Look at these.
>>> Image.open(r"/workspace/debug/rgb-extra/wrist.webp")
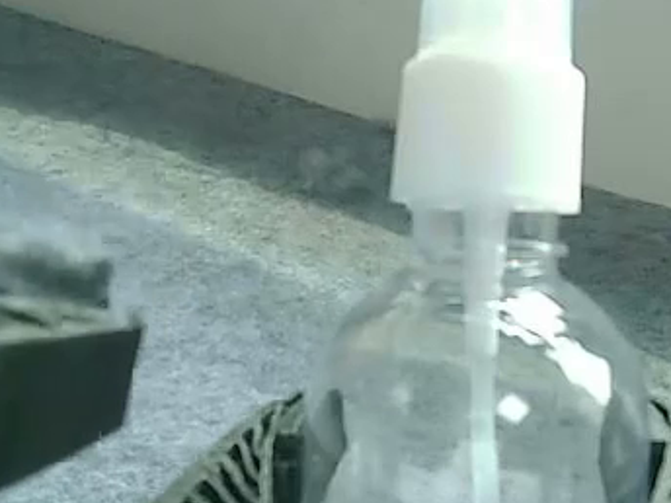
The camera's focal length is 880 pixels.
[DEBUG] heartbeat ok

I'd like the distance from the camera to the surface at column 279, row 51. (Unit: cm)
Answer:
56.5 cm
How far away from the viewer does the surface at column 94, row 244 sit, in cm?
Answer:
40.9 cm
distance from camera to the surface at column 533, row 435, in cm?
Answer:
9.6 cm
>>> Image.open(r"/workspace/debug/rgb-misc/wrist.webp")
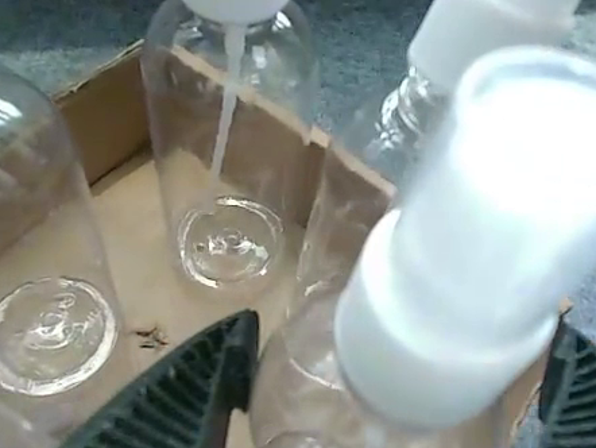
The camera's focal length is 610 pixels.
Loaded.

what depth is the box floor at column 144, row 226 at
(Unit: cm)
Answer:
21.3 cm
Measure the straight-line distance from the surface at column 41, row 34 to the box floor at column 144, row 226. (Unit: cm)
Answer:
10.9 cm
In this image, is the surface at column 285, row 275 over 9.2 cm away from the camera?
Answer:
yes
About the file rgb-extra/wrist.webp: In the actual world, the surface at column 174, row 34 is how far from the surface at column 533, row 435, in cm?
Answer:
55.2 cm
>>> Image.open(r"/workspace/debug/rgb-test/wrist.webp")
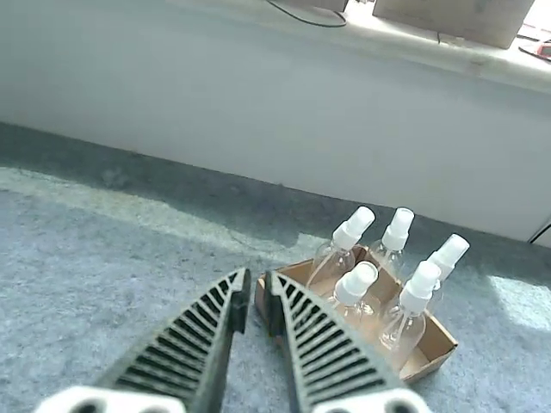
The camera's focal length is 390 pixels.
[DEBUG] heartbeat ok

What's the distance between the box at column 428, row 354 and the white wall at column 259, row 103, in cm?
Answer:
39.3 cm
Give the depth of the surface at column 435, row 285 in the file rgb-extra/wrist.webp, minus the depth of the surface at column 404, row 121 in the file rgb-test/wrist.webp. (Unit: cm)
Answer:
-44.8 cm
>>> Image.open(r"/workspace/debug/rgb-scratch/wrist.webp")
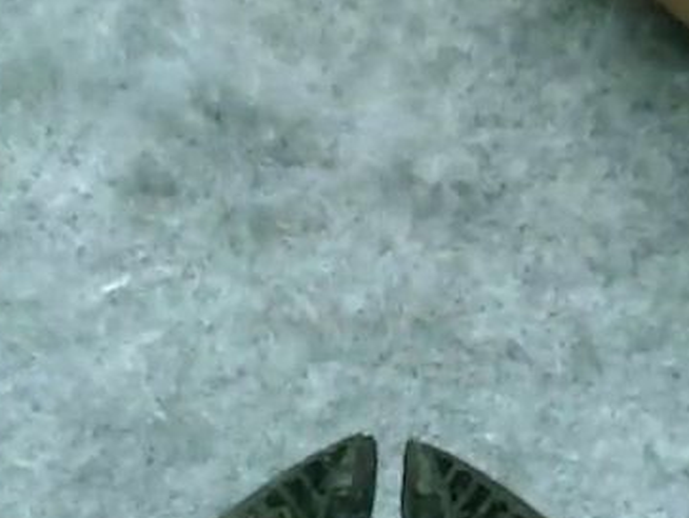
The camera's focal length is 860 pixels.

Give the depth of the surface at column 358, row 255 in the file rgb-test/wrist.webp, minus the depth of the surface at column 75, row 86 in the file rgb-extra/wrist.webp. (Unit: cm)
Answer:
-7.7 cm
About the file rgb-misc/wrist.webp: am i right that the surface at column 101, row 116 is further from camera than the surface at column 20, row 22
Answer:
no
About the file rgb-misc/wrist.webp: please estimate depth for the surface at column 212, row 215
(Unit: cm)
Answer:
17.0 cm
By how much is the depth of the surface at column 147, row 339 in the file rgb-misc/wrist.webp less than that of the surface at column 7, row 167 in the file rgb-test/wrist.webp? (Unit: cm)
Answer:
33.4 cm
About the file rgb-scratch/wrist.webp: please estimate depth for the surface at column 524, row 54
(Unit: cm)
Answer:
14.7 cm
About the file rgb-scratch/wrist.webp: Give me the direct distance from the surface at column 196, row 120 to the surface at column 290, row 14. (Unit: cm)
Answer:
2.5 cm
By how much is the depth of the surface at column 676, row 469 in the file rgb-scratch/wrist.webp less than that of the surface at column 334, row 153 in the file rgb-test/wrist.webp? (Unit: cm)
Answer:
46.9 cm
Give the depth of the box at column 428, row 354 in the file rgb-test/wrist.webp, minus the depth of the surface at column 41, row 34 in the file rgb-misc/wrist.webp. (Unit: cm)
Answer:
15.0 cm
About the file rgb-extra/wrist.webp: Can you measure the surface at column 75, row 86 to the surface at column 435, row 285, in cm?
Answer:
49.5 cm
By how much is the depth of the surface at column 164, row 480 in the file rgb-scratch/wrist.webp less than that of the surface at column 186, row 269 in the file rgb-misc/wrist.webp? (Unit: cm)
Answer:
5.2 cm
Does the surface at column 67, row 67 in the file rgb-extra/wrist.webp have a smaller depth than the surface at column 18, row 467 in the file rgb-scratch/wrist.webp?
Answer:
no
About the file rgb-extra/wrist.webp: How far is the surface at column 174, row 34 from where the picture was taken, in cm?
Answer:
60.7 cm
